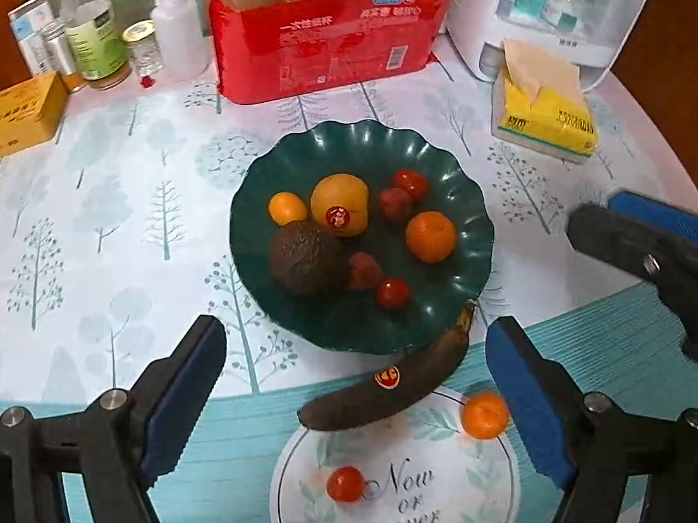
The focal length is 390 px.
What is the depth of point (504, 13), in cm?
40.5
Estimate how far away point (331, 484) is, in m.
0.233
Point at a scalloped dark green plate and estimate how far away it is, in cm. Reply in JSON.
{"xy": [369, 151], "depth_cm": 40.4}
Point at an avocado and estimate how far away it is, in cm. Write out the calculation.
Pixel: (306, 257)
Opposite edges: (303, 221), (312, 294)
Apparent size = √((312 − 303)² + (294 − 221)²) = 74 px
Physical size ≈ 5.6 cm
Depth = focal length × physical size ÷ apparent size = 390 × 5.6 ÷ 74 = 29.5 cm
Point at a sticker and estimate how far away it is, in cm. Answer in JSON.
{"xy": [386, 379], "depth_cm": 27.0}
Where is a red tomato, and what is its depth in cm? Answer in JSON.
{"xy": [344, 487], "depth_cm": 23.0}
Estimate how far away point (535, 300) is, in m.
0.342
